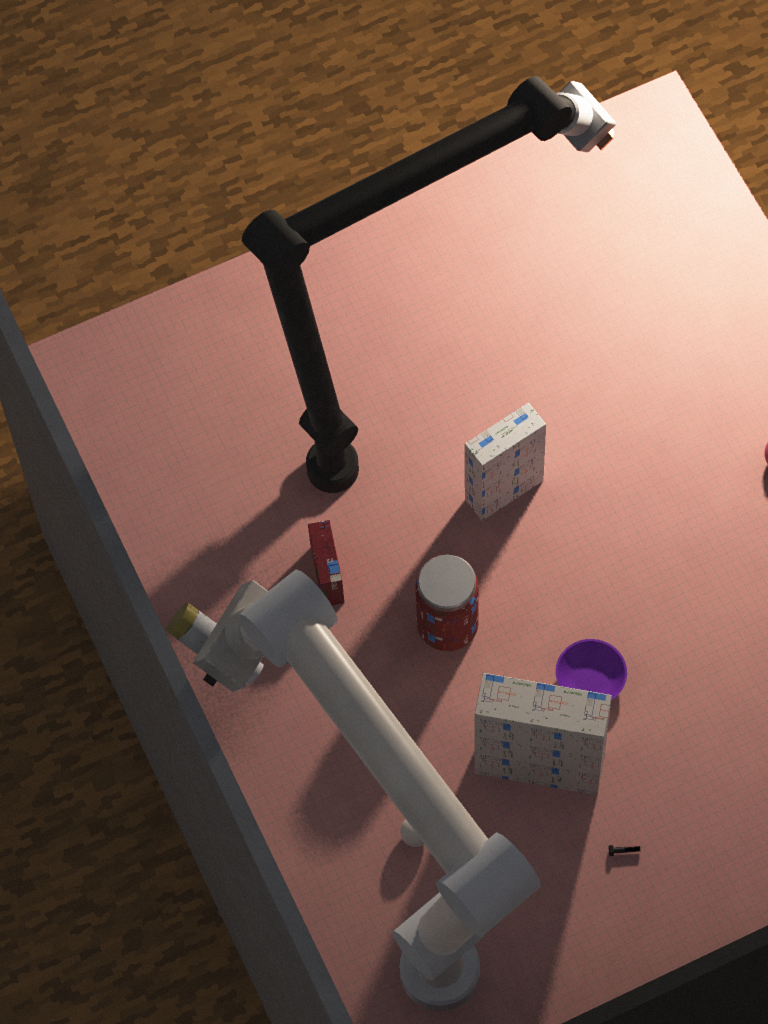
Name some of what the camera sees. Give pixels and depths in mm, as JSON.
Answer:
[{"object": "box", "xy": [504, 461], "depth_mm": 3802}]

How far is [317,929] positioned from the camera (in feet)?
12.123

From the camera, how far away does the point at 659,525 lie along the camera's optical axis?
391.1cm

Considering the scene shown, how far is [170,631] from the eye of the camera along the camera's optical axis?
3.464m

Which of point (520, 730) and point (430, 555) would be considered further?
point (430, 555)

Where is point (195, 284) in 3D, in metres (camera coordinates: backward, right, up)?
(-4.081, -0.258, 0.311)

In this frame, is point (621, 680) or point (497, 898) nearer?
point (497, 898)

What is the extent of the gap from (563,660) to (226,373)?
0.616m

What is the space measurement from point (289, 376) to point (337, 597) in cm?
34.2

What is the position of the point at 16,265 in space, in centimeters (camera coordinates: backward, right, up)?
(-479.5, -59.1, 39.6)

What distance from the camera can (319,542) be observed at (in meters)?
3.832

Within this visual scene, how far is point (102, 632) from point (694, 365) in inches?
35.64

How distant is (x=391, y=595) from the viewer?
3880 mm

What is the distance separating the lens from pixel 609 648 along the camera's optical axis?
150.31 inches

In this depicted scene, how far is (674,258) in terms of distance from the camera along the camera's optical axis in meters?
4.077

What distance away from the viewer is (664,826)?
3.739 metres

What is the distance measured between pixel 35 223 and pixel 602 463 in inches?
50.68

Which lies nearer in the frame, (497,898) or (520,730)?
(497,898)
